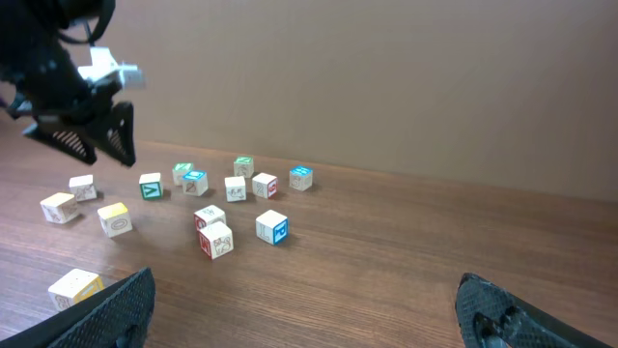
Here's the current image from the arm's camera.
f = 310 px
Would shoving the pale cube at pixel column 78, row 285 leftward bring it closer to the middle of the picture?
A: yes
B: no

B

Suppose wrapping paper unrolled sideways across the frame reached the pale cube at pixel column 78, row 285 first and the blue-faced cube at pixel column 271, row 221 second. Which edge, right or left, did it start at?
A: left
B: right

A

